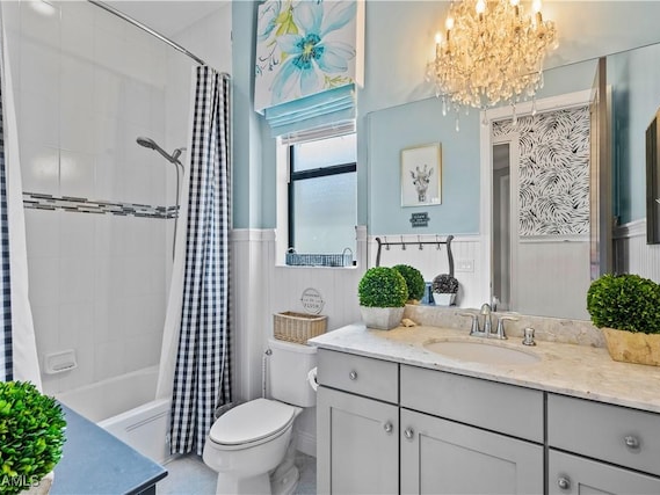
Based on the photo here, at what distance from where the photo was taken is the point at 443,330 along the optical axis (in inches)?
61.9

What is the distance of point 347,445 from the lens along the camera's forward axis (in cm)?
133

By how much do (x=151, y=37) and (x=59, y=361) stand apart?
2.37 meters

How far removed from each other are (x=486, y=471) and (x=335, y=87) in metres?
1.82

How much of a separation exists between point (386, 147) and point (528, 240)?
82 cm

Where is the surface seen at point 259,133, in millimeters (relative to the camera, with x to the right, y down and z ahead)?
(-472, -758, 2298)

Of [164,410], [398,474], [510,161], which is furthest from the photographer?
[164,410]

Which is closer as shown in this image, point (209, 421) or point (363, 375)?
point (363, 375)

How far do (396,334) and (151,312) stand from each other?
2.02 m

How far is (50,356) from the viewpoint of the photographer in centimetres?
207

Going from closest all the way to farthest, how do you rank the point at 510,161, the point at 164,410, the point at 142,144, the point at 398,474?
the point at 398,474 → the point at 510,161 → the point at 164,410 → the point at 142,144

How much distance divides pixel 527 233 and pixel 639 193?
1.25ft

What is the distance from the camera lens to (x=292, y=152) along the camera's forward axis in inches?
91.1

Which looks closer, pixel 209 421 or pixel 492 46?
pixel 492 46

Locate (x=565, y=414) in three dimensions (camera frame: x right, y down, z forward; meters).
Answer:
(0.64, 0.46, 0.94)

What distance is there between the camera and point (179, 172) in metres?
2.64

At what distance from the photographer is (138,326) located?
2561 millimetres

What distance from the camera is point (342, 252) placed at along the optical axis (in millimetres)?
2074

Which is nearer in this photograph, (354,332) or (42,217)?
(354,332)

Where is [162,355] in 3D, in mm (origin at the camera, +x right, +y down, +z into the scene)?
(-1000, 646, 2064)

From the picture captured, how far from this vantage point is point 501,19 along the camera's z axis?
1390mm

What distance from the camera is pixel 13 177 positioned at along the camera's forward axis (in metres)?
1.36

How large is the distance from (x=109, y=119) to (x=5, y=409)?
8.18 feet
